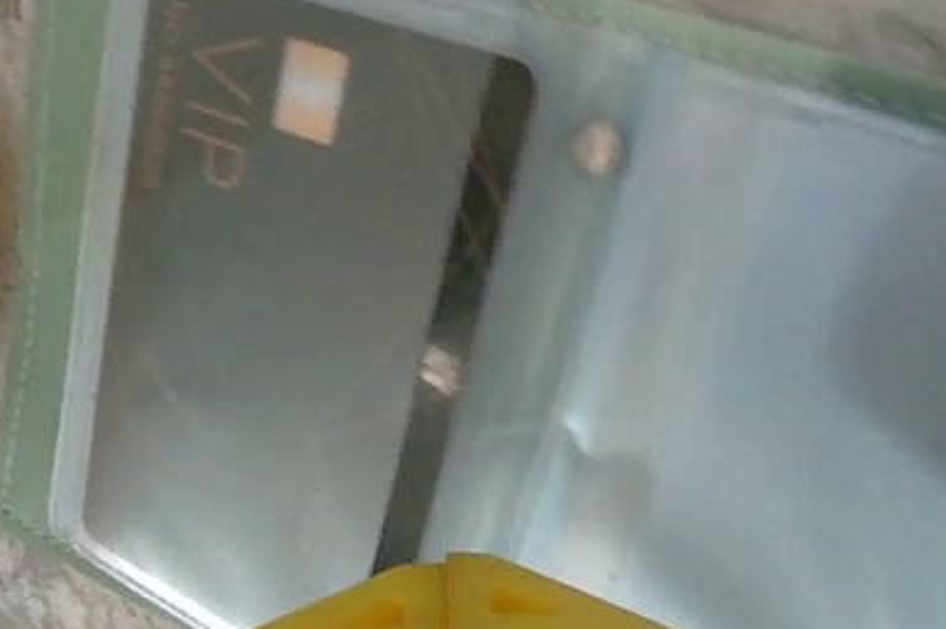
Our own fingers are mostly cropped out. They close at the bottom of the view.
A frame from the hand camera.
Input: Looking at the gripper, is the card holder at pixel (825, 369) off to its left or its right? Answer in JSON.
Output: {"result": "right"}
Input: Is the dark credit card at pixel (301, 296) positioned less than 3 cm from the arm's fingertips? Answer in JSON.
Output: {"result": false}
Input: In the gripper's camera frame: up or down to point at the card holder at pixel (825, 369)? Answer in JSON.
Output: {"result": "up"}
